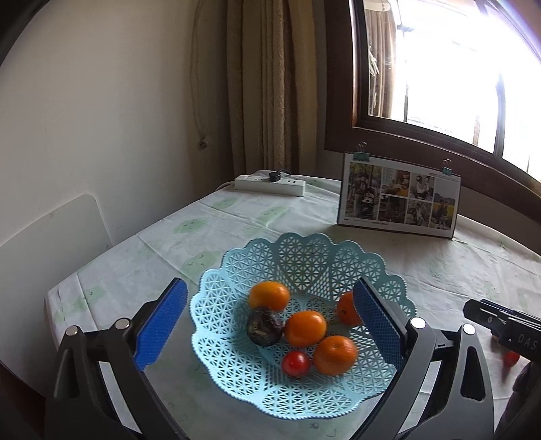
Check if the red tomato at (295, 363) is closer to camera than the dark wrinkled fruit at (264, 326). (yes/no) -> yes
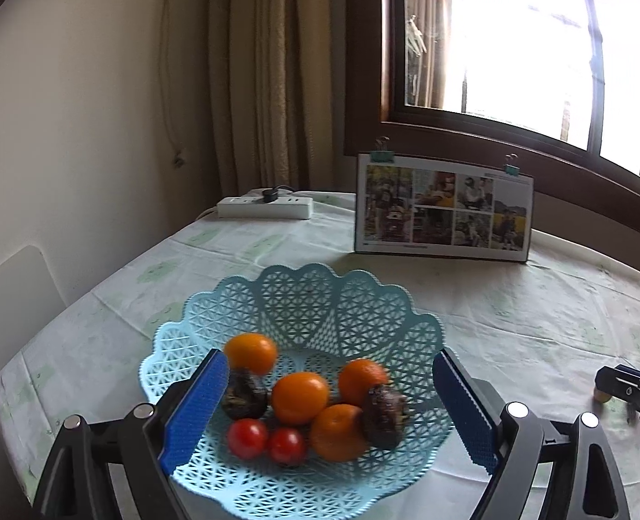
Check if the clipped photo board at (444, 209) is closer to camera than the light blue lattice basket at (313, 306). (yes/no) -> no
